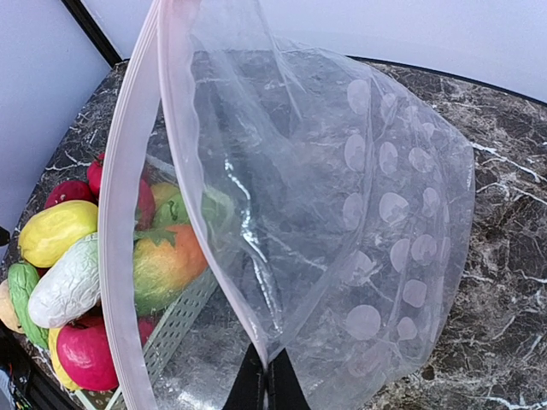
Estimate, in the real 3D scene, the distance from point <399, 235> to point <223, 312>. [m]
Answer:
0.226 metres
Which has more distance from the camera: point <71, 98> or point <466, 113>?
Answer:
point <71, 98>
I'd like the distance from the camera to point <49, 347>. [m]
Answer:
0.230 metres
